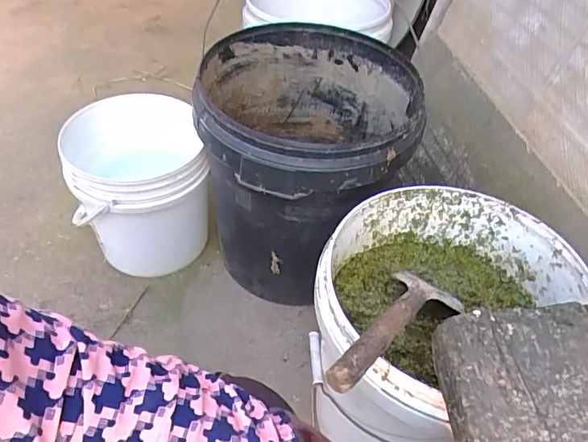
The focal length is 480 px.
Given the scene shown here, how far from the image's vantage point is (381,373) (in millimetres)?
471

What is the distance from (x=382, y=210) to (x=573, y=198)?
278mm

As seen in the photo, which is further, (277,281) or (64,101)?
(64,101)

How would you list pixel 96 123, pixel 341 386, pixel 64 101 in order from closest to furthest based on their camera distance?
pixel 341 386, pixel 96 123, pixel 64 101

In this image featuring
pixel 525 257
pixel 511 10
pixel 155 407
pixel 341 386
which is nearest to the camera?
pixel 155 407

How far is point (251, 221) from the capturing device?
2.552 ft

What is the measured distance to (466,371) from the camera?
1.276 ft

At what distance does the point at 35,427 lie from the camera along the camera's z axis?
0.184 meters

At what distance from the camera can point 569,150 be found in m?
0.708

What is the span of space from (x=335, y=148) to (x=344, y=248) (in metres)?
0.134

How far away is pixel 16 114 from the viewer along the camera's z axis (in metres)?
1.230

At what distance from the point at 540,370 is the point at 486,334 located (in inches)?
1.90

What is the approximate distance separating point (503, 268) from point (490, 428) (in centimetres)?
36.5

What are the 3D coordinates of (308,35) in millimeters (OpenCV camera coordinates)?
(27, -358, 919)

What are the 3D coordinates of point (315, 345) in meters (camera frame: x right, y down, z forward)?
(0.030, 0.175, 0.670)

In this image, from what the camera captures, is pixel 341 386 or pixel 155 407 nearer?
pixel 155 407

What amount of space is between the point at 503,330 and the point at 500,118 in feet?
1.751

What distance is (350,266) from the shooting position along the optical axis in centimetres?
66.3

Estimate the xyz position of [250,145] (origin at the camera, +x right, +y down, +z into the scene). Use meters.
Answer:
(-0.060, -0.102, 0.646)

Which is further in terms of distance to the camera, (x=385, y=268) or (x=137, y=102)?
(x=137, y=102)

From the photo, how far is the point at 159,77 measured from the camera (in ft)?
4.610

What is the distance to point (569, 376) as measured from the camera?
0.386 m

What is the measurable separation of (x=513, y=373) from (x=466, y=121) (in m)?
0.623
